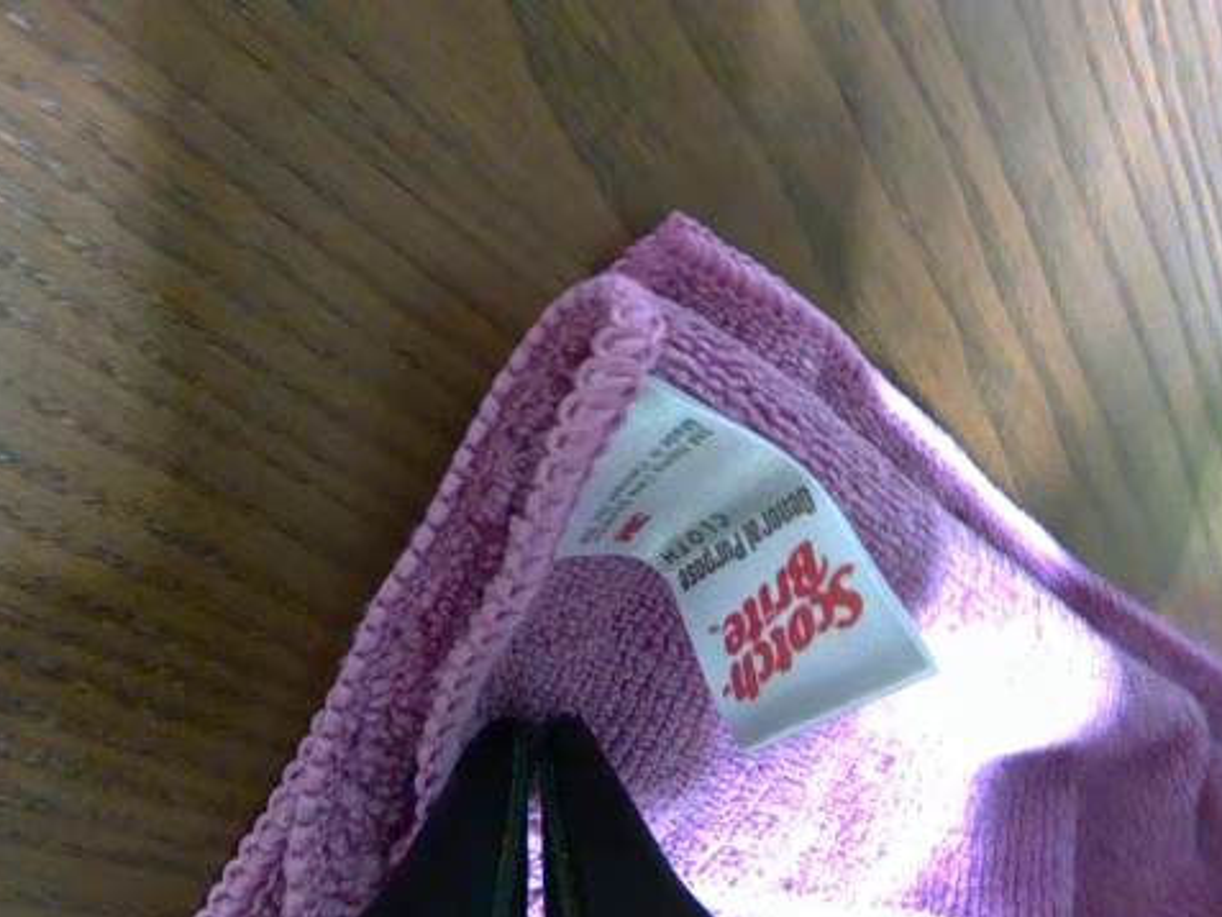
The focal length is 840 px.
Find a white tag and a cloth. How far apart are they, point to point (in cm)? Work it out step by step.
White tag: pixel (703, 503), depth ≈ 9.3 cm
Cloth: pixel (1090, 779), depth ≈ 17.8 cm
Gap in the image plane ≈ 12.1 cm
Depth gap = 17.8 − 9.3 = 8.5 cm
Distance = √(gap in the image plane² + depth gap²) = √(12.1² + 8.5²) = 14.8 cm
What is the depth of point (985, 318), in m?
0.131
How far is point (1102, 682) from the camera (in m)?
0.160
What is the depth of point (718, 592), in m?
0.098
